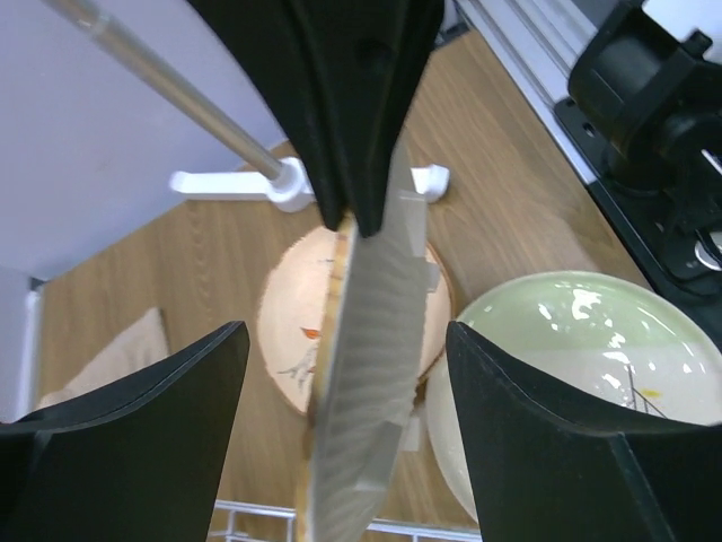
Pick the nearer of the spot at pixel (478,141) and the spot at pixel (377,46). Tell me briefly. Going with the spot at pixel (377,46).
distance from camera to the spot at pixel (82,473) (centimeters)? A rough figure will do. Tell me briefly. The spot at pixel (82,473) sits about 6 centimeters away.
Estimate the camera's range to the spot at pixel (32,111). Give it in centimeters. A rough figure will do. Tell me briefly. Depth: 49 centimeters.
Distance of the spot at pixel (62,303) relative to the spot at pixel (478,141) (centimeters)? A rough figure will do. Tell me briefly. Roughly 61 centimeters in a straight line.
